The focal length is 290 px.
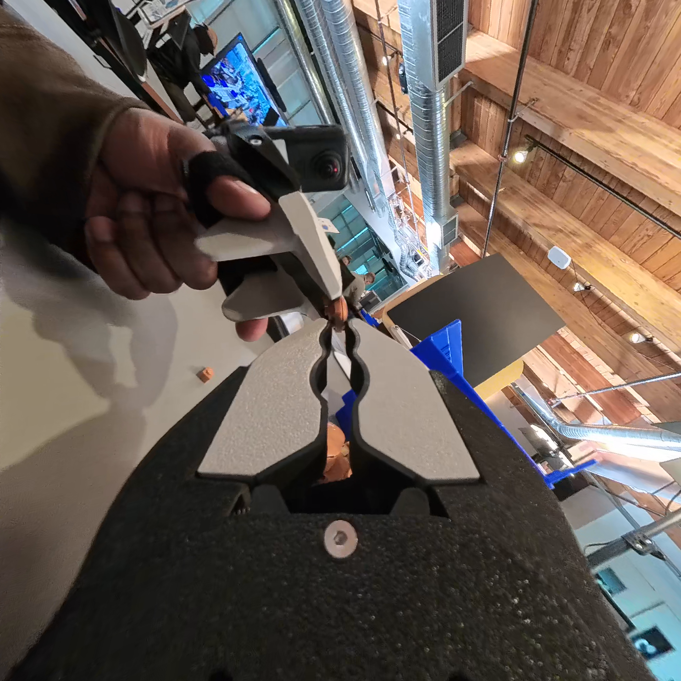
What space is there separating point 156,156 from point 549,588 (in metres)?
0.212

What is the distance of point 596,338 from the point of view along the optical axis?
391.9 cm

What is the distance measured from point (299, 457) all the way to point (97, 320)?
174 mm

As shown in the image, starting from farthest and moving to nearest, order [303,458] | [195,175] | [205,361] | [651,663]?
1. [651,663]
2. [205,361]
3. [195,175]
4. [303,458]

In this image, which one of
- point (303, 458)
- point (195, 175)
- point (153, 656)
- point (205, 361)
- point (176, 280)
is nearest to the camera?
point (153, 656)

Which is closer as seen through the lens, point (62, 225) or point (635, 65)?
point (62, 225)

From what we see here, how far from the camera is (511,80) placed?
2556 mm

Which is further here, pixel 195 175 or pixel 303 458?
pixel 195 175

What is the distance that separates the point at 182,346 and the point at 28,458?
124mm

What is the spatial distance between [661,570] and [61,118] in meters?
8.438

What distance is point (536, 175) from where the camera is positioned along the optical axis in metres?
3.345

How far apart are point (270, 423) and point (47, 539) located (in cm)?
9.6

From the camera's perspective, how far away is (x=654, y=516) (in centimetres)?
474.9

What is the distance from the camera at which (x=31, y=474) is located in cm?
10.4

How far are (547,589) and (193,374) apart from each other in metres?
0.222

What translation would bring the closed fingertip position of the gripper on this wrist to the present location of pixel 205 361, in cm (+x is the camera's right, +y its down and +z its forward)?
(-11.1, 2.6, 9.3)

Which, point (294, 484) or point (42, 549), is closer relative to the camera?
point (294, 484)

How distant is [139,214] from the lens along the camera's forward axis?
0.502ft

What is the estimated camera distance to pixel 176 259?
159 millimetres

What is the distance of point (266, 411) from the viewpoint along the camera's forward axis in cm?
7.9

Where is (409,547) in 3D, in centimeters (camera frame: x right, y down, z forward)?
(1.2, 3.5, 4.9)

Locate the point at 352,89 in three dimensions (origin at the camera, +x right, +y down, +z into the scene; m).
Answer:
(0.190, -4.135, 4.702)

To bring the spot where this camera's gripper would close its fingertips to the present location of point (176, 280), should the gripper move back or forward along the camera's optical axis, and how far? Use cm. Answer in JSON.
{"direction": "forward", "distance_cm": 2.4}

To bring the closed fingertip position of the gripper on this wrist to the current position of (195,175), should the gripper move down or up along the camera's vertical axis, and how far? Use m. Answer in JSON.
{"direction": "up", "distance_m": 0.069}

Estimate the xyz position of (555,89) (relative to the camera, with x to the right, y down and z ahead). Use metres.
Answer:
(1.807, -2.104, 2.396)

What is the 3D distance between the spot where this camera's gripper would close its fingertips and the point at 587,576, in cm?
11.5

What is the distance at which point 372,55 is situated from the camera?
4620 mm
